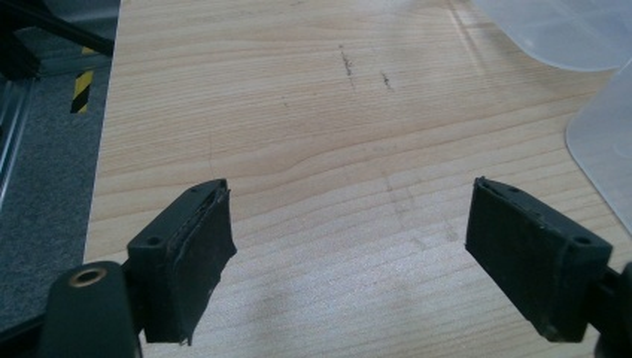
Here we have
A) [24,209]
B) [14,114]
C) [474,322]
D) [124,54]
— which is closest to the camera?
[474,322]

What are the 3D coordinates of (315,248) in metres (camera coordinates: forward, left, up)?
(0.154, 0.000, -0.033)

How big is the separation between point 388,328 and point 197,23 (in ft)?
0.781

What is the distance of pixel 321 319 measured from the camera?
0.138 meters

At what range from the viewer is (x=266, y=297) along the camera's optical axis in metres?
0.144

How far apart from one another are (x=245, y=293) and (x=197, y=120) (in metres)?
0.107

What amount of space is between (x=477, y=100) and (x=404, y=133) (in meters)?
0.053

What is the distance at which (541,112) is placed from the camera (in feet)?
0.626

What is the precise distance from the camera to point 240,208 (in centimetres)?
16.5

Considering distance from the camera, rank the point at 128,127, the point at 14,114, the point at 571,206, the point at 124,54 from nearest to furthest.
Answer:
the point at 571,206
the point at 128,127
the point at 124,54
the point at 14,114

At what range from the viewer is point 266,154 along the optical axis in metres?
0.181

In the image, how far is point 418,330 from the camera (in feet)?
0.445

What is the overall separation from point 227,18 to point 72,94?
3.928ft

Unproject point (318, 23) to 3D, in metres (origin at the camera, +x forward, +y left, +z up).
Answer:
(0.237, -0.001, 0.115)

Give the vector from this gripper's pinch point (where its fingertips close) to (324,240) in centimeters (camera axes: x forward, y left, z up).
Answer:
(4.2, 0.6, -2.2)

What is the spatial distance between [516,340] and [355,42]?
19.4 cm

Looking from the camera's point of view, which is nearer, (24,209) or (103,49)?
(24,209)

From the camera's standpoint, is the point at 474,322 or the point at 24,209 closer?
the point at 474,322

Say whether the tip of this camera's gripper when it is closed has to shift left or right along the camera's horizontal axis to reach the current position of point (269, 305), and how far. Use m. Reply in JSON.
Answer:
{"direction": "left", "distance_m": 0.030}

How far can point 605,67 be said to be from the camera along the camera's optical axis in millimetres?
201

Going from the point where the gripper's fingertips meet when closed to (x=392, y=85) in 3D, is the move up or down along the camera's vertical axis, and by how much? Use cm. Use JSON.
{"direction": "up", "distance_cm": 6.6}

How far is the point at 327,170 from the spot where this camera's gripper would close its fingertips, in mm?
63

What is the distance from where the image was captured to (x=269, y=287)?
0.478 feet

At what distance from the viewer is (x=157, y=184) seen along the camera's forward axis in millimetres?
172

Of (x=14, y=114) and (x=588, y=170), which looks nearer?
(x=588, y=170)

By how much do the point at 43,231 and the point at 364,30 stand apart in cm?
104.1

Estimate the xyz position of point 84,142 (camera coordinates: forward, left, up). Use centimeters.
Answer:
(101.6, 73.5, 11.7)
